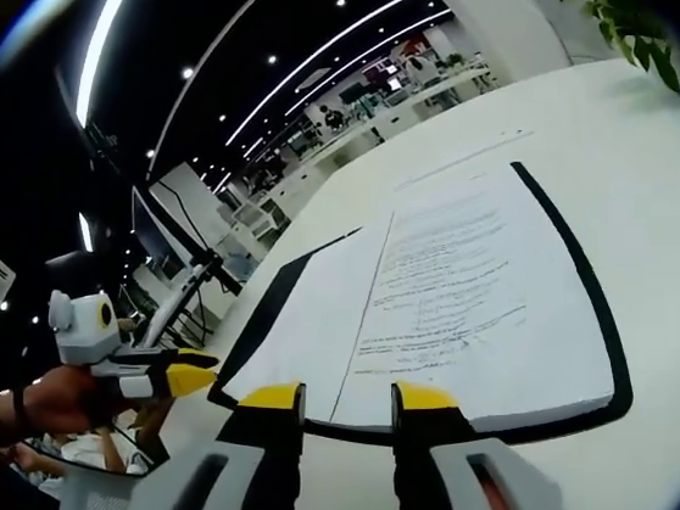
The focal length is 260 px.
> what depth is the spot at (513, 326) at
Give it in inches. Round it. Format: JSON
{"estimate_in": 5}
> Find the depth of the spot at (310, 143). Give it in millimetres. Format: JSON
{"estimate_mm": 5330}
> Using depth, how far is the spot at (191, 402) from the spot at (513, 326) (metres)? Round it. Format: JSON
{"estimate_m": 0.49}
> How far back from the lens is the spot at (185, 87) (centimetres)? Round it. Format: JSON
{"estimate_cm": 222}
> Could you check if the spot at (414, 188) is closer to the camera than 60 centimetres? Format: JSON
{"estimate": true}
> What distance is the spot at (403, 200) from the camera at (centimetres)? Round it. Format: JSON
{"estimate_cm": 41}
